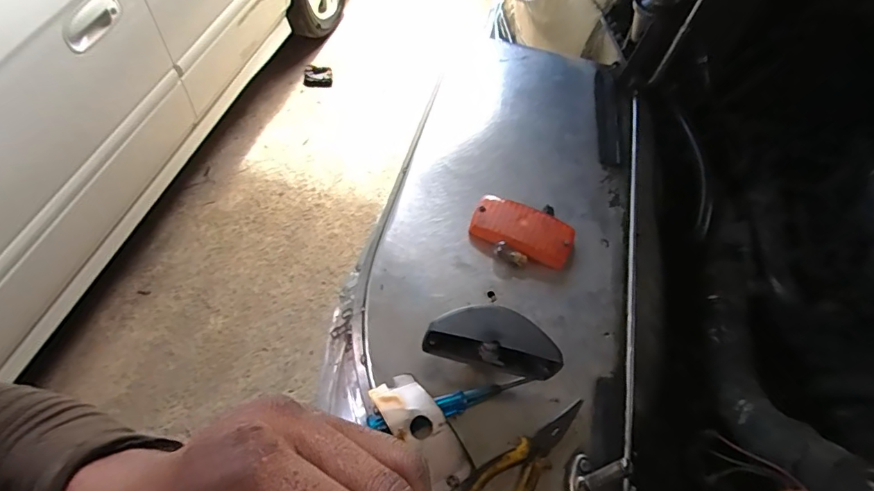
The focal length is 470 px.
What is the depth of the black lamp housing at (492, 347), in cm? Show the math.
Edge pixels: (428, 325), (563, 357)
Real size ≈ 14.4 cm
Size in the image = √((563 − 428)² + (357 − 325)²) = 139 px
Distance from the camera = focal length × real size / size in the image = 470 × 14.4 / 139 = 48.7 cm
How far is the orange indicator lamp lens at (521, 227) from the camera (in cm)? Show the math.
Edge pixels: (473, 211), (572, 250)
Real size ≈ 14.1 cm
Size in the image = √((572 − 473)² + (250 − 211)²) = 106 px
Distance from the camera = focal length × real size / size in the image = 470 × 14.1 / 106 = 62.5 cm
